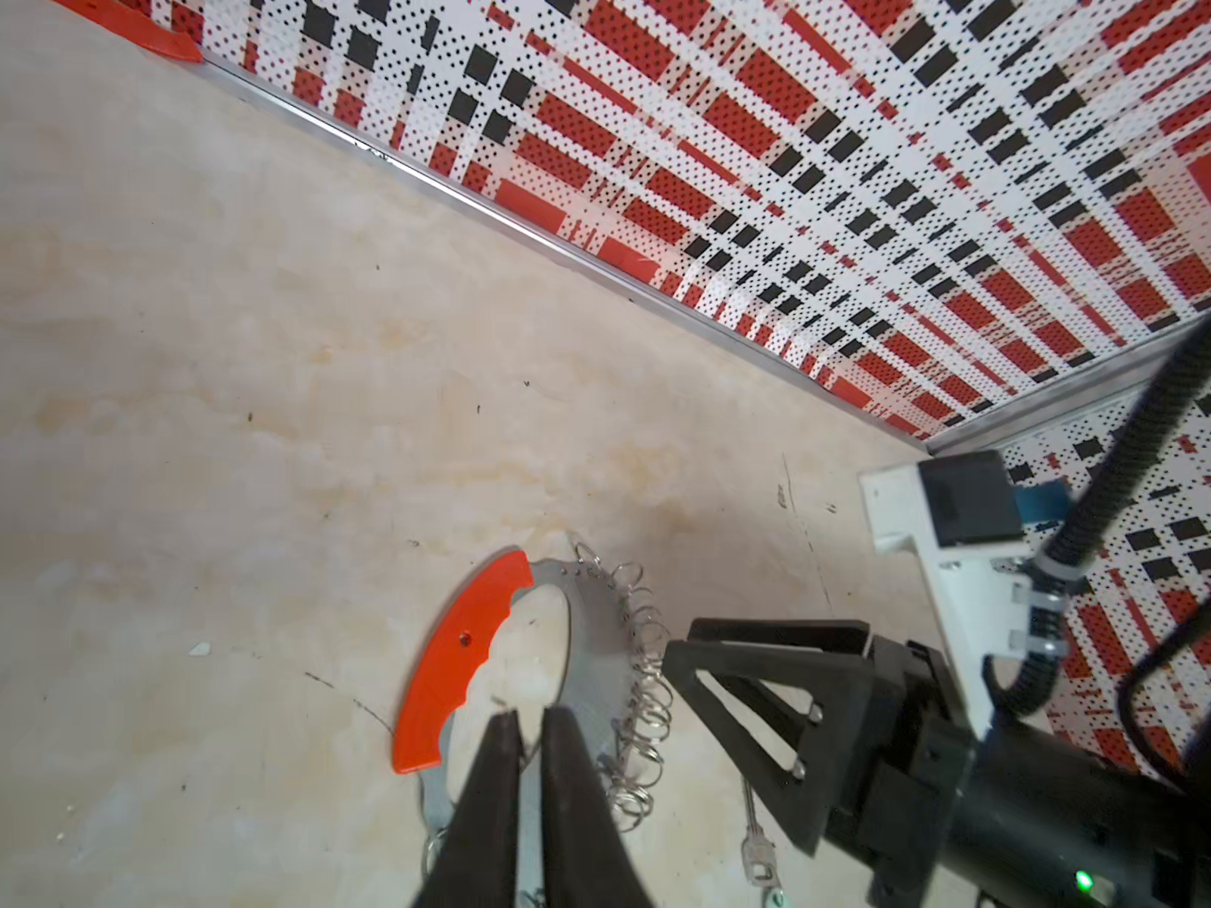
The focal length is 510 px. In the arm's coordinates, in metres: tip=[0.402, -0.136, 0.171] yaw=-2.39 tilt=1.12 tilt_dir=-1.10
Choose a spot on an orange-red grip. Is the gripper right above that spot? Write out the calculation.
Orange-red grip: at (456, 651)
Where the gripper would land: (334, 779)
Error right in the picture ≈ 0.049 m
Error up in the picture ≈ 0.053 m
Picture right, in the arm's axes = (cos(yaw), sin(yaw)) = (cos(-2.39), sin(-2.39)) = (-0.731, -0.683)
Picture up, in the arm's axes = (-sin(yaw), cos(yaw)) = (0.683, -0.731)
Move = error right × picture right + error up × picture up = 0.049 × (-0.731, -0.683) + 0.053 × (0.683, -0.731) = (0.000, -0.072) m
New position = tip + move = (0.402, -0.136) + (0.000, -0.072) = (0.402, -0.208) m
Distance to move = √(0.000² + (-0.072)²) = 0.072 m
Lined up (within 0.02 m)? 0.072 ≥ 0.02, so no
